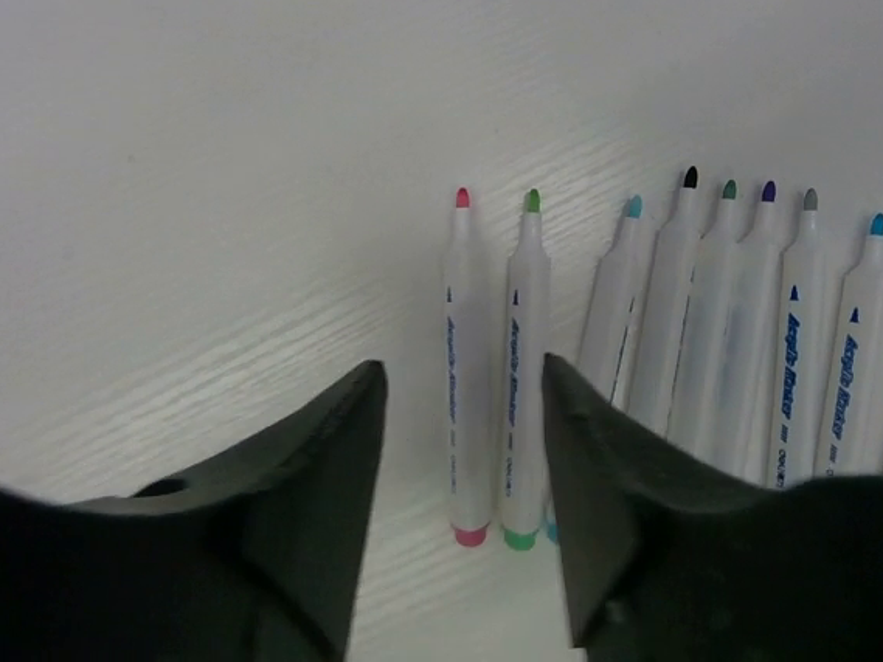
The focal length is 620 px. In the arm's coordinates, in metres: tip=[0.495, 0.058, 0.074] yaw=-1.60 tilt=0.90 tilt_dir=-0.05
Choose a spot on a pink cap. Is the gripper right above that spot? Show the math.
Pink cap: pixel (472, 538)
Spot straight below the gripper: (463, 358)
Error right in the image ≈ 0.002 m
Error up in the image ≈ -0.058 m
Image right, in the arm's axes = (cos(yaw), sin(yaw)) = (cos(-1.60), sin(-1.60)) = (-0.029, -1.000)
Image up, in the arm's axes = (-sin(yaw), cos(yaw)) = (1.000, -0.029)
Move = error right · image right + error up · image up = 0.002 · (-0.029, -1.000) + (-0.058) · (1.000, -0.029) = (-0.058, 0.000) m
New position = tip + move = (0.495, 0.058) + (-0.058, 0.000) = (0.437, 0.058) m
Distance to move = √((-0.058)² + 0.000²) = 0.058 m
Lined up (within 0.02 m)? 0.058 ≥ 0.02, so no
